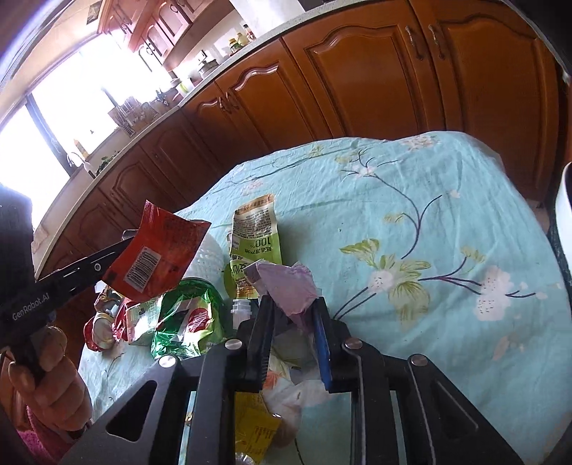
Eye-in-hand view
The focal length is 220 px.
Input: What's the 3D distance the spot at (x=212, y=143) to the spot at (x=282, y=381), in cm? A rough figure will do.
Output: about 143 centimetres
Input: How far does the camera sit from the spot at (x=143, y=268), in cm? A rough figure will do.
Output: about 11 centimetres
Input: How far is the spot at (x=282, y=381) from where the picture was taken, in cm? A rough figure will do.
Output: about 14 centimetres
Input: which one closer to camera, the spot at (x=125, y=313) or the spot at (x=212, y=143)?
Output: the spot at (x=125, y=313)
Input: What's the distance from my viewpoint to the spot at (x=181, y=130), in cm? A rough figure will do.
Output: about 115 centimetres
